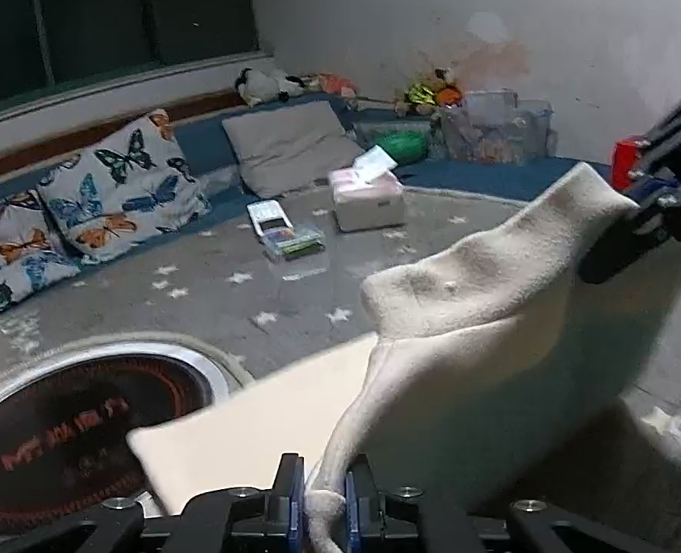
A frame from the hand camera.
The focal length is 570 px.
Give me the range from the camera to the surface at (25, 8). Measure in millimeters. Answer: 2419 millimetres
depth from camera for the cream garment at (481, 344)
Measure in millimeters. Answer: 180 millimetres
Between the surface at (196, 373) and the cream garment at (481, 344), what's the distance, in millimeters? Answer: 325 millimetres
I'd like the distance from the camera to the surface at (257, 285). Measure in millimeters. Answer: 597 millimetres
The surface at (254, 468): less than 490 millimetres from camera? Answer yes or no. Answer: Yes
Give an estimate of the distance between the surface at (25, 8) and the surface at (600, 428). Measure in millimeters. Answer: 3173 millimetres
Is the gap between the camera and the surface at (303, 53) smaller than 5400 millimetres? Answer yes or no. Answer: Yes
